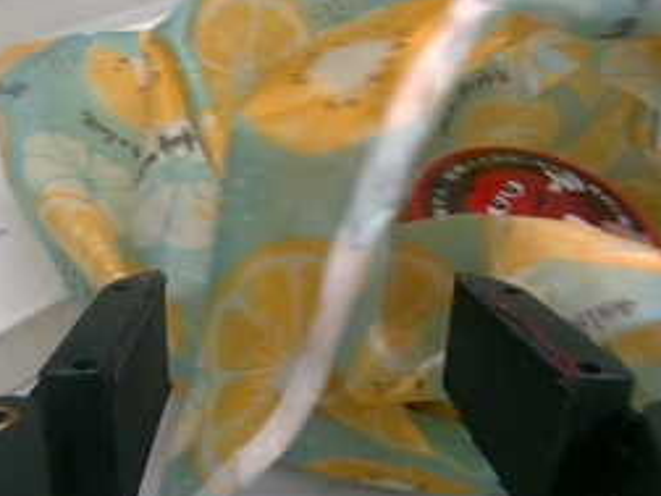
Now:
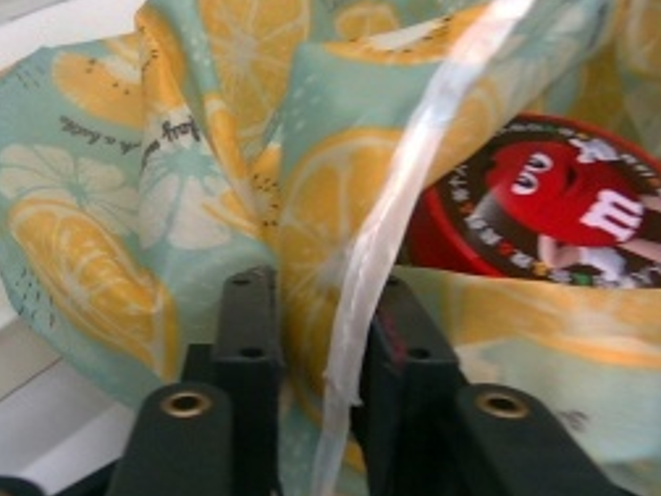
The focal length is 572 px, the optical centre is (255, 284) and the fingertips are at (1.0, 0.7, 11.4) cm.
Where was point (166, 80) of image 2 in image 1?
[168, 97]
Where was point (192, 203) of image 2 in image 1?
[186, 208]
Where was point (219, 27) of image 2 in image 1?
[220, 55]
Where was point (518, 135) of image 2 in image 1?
[497, 165]
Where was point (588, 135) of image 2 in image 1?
[559, 167]
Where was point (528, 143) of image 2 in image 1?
[505, 172]
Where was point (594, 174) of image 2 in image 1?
[561, 201]
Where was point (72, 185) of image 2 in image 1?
[86, 177]
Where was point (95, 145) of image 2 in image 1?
[110, 145]
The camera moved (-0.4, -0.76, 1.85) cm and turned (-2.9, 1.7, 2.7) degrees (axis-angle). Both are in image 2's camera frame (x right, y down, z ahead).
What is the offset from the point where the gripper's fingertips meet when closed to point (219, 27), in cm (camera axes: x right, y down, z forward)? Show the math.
Match in image 1: (220, 55)
Lens distortion: too large to triangulate
Depth by eye ≈ 14.8 cm
Right of the camera = (x − centre x) × depth ÷ focal length = (219 − 255) × 14.8 ÷ 572 = -0.9 cm
Down from the camera = (y − centre y) × depth ÷ focal length = (27 − 284) × 14.8 ÷ 572 = -6.6 cm
From the fingertips = (right, down, depth) − fingertips = (-0.9, -6.6, 14.8) − (1.0, 0.7, 11.4) = (-1.9, -7.3, 3.4) cm
Would the fingertips close on that exact spot? no
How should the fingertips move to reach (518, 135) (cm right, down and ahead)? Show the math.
Match in image 1: (497, 165)
Lens distortion: small
Corrected for the turn = (497, 165) rotated by (2.9, -1.7, -2.7) degrees = (474, 125)
Shift in x = 474 − 518 = -44 px
Pixels from centre = 474 − 255 = 219 px
Depth = (focal length × move right − pixels from centre × move ahead) ÷ shift = (572 × (-0.4) − 219 × 1.85) ÷ (-44) = (-228.8 − 405.15) ÷ (-44) = -633.95 ÷ (-44) = 14.4 cm
Right of the camera = (x − centre x) × depth ÷ focal length = (518 − 255) × 14.4 ÷ 572 = 6.6 cm
Down from the camera = (y − centre y) × depth ÷ focal length = (135 − 284) × 14.4 ÷ 572 = -3.8 cm
From the fingertips = (right, down, depth) − fingertips = (6.6, -3.8, 14.4) − (1.0, 0.7, 11.4) = (5.6, -4.5, 3.0) cm
Would the fingertips close on that exact spot? no
